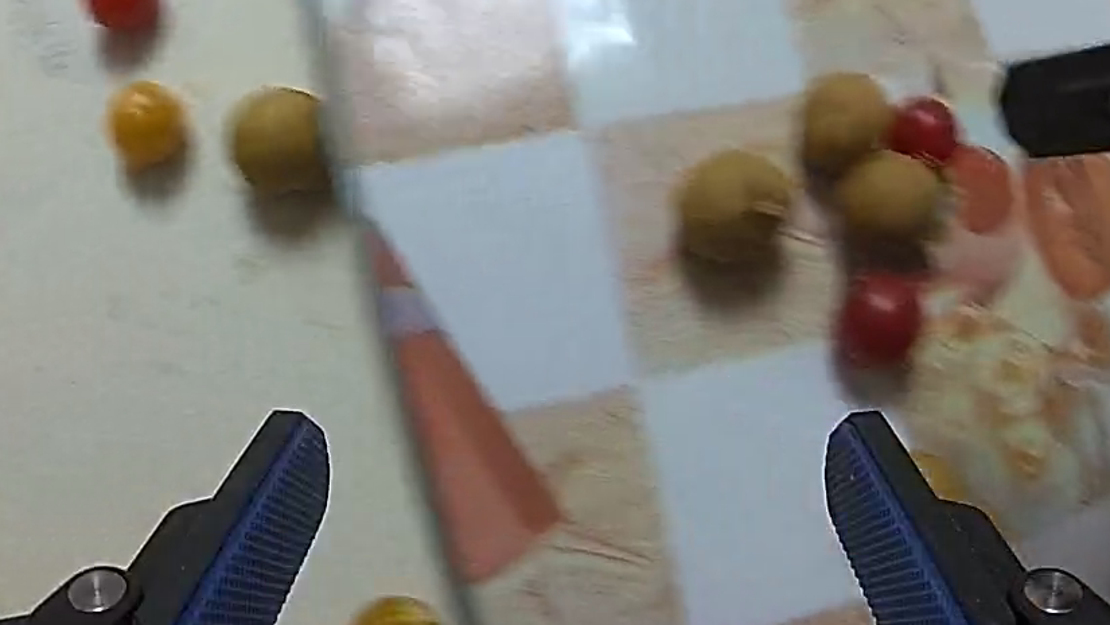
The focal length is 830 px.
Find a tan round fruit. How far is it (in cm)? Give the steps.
Position in the image: (280, 155)
Edge pixels: (269, 87), (283, 193)
Size in pixels = sqrt((283 - 269)^2 + (193 - 87)^2) = 107 px
True size: about 2.5 cm
Distance = focal length * true size / size in pixels = 830 * 2.5 / 107 = 19.4 cm
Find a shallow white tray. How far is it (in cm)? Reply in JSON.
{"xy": [100, 338], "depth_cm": 18.7}
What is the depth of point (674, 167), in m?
0.211
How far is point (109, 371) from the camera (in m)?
0.184
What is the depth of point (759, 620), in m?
0.178
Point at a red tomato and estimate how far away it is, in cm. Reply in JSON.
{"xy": [877, 326], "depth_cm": 18.2}
